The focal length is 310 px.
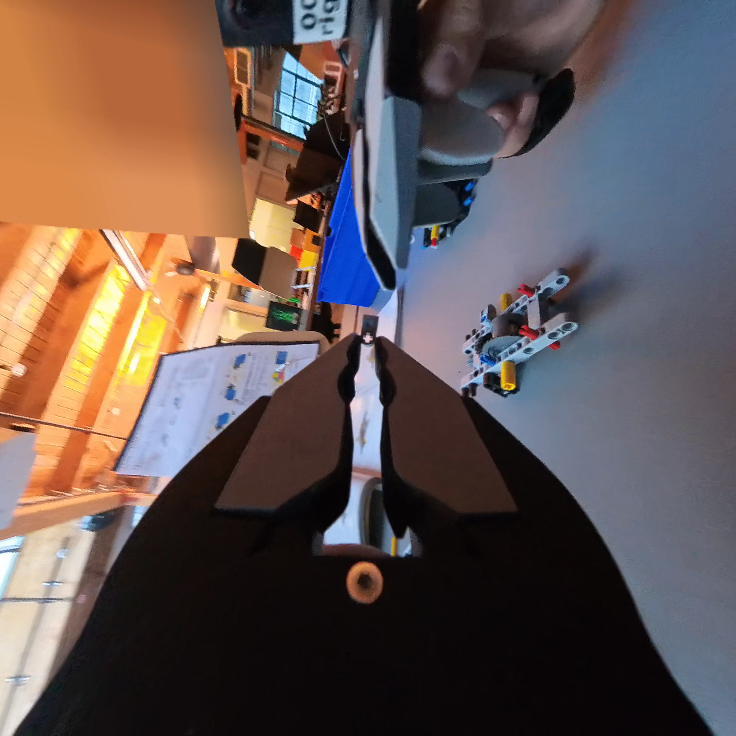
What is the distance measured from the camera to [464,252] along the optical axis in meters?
0.295

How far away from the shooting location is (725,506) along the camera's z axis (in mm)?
100

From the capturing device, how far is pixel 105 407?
486.2cm

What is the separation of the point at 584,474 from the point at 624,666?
0.396ft

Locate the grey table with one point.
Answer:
[597, 517]

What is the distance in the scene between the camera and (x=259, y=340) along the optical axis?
68.4 cm

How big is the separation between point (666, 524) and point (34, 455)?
387.3 cm

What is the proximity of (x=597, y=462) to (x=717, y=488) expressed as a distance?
4.0 cm

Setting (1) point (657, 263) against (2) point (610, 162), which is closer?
(1) point (657, 263)

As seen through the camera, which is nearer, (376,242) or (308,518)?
(308,518)

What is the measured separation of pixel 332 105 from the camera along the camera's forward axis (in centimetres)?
310.1

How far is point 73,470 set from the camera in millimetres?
4404

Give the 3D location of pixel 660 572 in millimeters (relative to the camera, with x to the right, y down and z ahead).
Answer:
(107, 74, 112)

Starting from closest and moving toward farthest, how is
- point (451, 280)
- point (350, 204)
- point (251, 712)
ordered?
point (251, 712)
point (451, 280)
point (350, 204)

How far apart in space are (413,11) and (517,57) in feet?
0.289

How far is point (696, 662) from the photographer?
3.92 inches

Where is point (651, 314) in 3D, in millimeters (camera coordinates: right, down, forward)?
(122, -23, 133)

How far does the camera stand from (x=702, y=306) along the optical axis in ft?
0.383
